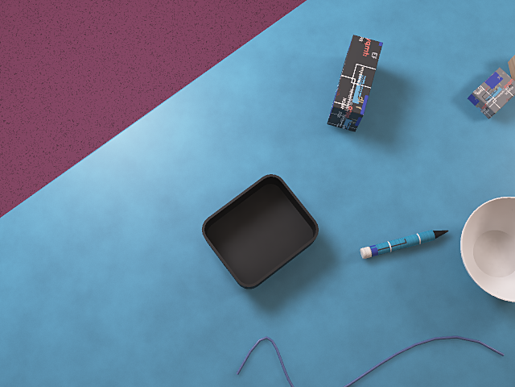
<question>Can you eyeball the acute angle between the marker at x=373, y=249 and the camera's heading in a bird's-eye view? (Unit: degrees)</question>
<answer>approximately 75 deg</answer>
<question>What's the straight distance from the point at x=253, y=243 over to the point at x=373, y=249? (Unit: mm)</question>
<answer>approximately 164 millimeters</answer>
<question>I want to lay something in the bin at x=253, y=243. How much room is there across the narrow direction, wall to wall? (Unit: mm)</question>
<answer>approximately 103 millimeters</answer>
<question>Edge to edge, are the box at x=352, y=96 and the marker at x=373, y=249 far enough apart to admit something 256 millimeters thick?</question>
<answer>no</answer>
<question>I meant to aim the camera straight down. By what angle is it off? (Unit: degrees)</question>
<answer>approximately 13 deg</answer>
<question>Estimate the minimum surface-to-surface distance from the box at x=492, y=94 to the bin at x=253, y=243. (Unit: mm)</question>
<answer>approximately 299 millimeters</answer>
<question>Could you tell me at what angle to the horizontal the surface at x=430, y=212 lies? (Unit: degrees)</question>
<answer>approximately 0 deg</answer>
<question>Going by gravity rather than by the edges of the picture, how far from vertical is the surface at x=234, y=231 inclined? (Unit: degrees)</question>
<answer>approximately 90 deg</answer>
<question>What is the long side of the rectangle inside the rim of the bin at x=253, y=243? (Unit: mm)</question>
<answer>approximately 124 millimeters</answer>
